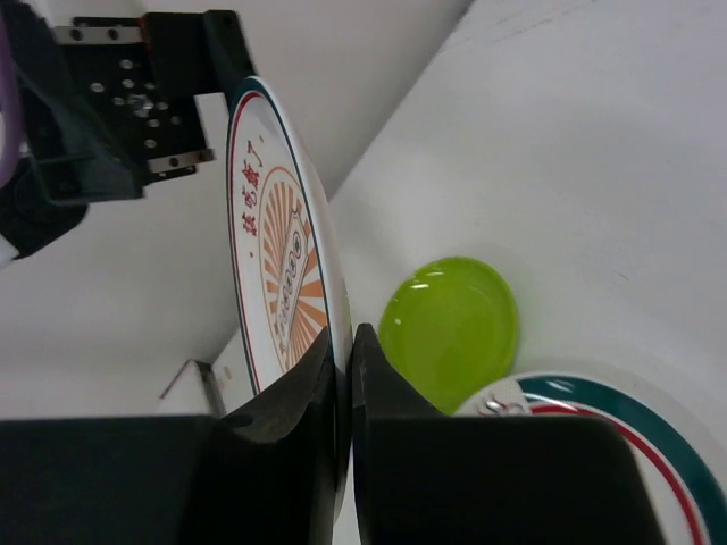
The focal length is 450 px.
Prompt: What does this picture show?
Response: A black gripper is holding a white plate with an orange sunburst design on edge, above a white surface with a lime green plate and another white plate with a teal and red rim.

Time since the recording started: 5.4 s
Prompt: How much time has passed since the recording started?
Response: 5.4 s have passed since the recording started.

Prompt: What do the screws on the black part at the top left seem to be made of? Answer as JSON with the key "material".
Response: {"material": "metal"}

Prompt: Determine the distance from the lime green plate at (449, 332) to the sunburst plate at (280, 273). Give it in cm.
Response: 23.9 cm.

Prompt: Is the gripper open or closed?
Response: The gripper is closed on what it is holding.

